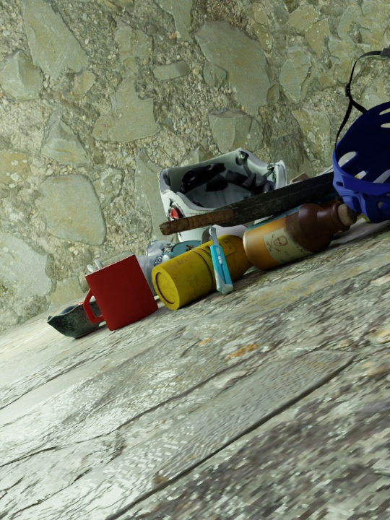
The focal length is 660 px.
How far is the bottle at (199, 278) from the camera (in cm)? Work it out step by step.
Opposite edges: (156, 292), (244, 249)
True size ≈ 14.6 cm
Apparent size = √((244 − 156)² + (292 − 249)²) = 98 px
Distance = focal length × true size ÷ apparent size = 660 × 14.6 ÷ 98 = 98.3 cm
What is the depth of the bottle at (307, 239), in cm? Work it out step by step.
Opposite edges: (246, 256), (353, 211)
True size ≈ 15.6 cm
Apparent size = √((353 − 246)² + (256 − 211)²) = 116 px
Distance = focal length × true size ÷ apparent size = 660 × 15.6 ÷ 116 = 88.8 cm
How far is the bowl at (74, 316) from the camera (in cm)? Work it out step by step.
Opposite edges: (49, 325), (95, 301)
True size ≈ 9.3 cm
Apparent size = √((95 − 49)² + (325 − 301)²) = 52 px
Distance = focal length × true size ÷ apparent size = 660 × 9.3 ÷ 52 = 118.0 cm
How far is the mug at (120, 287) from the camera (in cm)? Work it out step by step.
Opposite edges: (83, 309), (146, 281)
True size ≈ 11.1 cm
Apparent size = √((146 − 83)² + (309 − 281)²) = 69 px
Distance = focal length × true size ÷ apparent size = 660 × 11.1 ÷ 69 = 106.2 cm
